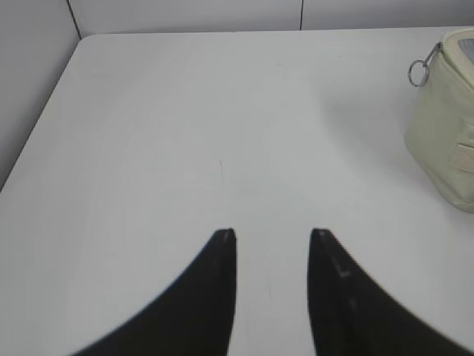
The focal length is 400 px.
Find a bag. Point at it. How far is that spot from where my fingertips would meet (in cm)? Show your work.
Where the fingertips would meet: pixel (272, 257), depth: about 12.0 cm
Bag: pixel (471, 127), depth: about 37.4 cm
Forward = object depth - fingertip depth = 37.4 - 12.0 = 25.4 cm
Right of the fingertips: about 18.8 cm
Down from the fingertips: about -5.1 cm
Distance = sqrt(forward^2 + right^2 + down^2) = sqrt(25.4^2 + 18.8^2 + (-5.1)^2) = 32.0 cm
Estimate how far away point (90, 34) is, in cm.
70.0
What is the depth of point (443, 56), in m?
0.40
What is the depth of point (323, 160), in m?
0.49
